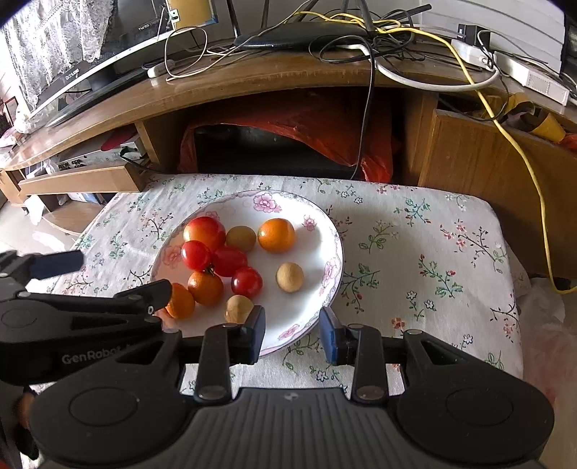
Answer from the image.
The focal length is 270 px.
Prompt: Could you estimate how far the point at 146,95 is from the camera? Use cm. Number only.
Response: 31.4

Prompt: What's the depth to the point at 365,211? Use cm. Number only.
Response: 28.4

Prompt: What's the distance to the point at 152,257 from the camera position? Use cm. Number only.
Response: 29.2

